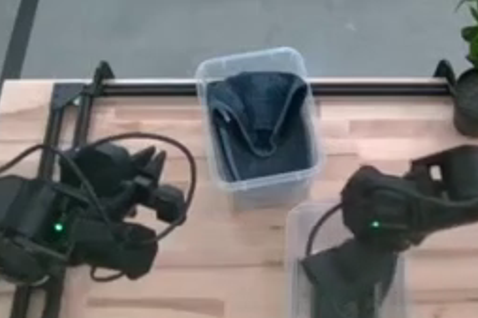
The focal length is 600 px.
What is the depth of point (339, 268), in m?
0.741
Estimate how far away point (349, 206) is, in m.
0.679
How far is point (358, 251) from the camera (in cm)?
73.9
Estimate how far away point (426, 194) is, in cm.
64.4
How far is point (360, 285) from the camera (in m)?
0.733
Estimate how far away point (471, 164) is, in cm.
62.6
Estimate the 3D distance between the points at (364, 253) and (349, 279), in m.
0.038
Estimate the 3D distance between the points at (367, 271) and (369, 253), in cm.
2.4
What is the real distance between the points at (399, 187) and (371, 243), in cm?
13.6
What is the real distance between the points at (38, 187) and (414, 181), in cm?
41.2
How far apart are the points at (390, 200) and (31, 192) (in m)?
0.389
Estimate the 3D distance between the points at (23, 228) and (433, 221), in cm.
43.4
